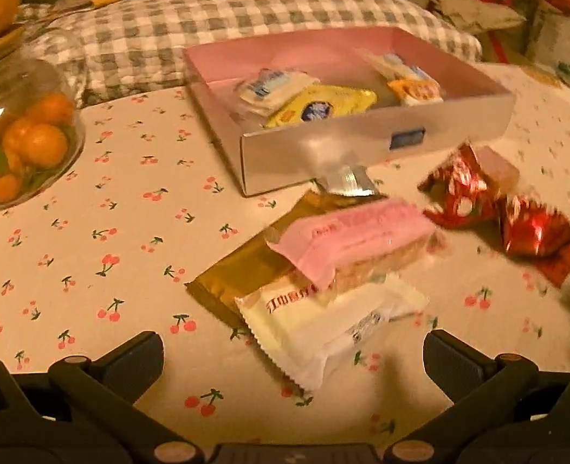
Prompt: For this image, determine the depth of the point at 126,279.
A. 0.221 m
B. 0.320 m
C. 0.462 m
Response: A.

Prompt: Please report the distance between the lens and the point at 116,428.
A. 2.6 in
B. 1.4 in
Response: A.

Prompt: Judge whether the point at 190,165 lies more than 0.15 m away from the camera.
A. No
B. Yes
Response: B.

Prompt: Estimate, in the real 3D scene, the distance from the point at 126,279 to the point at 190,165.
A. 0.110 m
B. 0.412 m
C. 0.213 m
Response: A.

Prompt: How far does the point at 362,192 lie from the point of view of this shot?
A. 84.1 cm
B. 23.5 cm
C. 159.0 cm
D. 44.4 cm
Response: B.

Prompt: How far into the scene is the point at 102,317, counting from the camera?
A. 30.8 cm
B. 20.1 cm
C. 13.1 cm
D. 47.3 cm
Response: B.

